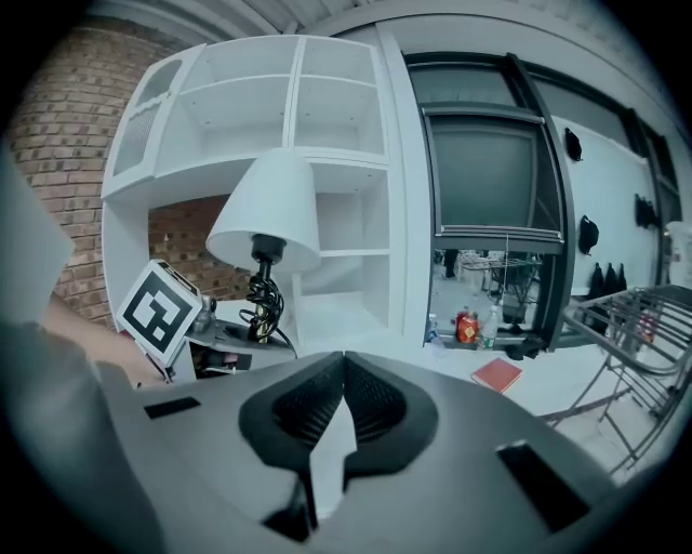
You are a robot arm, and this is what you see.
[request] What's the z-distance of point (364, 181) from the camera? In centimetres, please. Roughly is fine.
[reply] about 49 cm
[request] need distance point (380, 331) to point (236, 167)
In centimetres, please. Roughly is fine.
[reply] about 63 cm
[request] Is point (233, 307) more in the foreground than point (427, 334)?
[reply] yes
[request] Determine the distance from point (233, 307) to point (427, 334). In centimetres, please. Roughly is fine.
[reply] about 102 cm
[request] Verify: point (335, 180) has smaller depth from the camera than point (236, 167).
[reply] no
